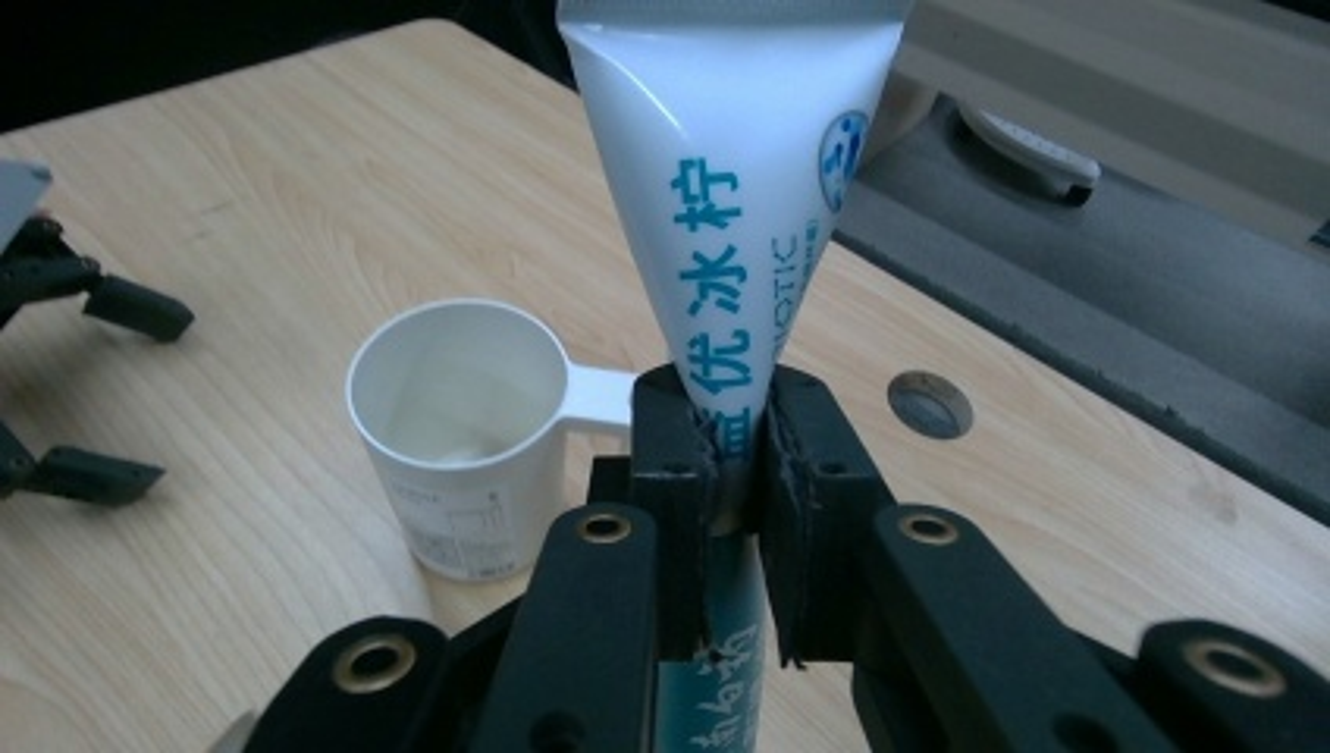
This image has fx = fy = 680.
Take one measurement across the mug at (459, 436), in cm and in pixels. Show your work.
Physical size ≈ 8.5 cm
Edges: (399, 516), (544, 327)
Size in the image = √((544 − 399)² + (516 − 327)²) = 238 px
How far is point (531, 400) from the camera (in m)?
0.284
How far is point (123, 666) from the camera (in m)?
0.250
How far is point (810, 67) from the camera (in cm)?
7.0
